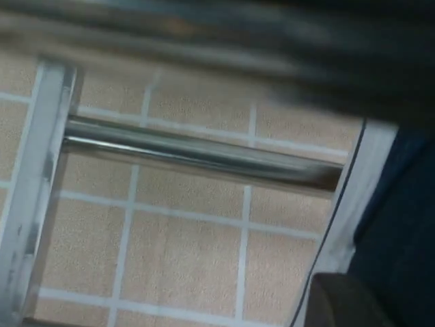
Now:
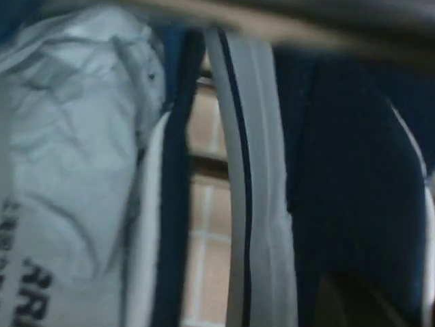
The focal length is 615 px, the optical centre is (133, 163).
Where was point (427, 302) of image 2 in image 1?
on the gripper
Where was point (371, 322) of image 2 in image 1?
on the gripper
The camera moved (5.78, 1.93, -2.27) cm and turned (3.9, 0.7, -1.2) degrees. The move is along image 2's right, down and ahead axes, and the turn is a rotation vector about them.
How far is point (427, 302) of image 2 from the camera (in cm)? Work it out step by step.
Same point in image 1: it moves with the camera, so can't triangulate
Depth by eye ≈ 9.5 cm
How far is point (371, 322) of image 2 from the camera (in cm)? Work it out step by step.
Same point in image 1: it moves with the camera, so can't triangulate
Depth by eye ≈ 9.6 cm
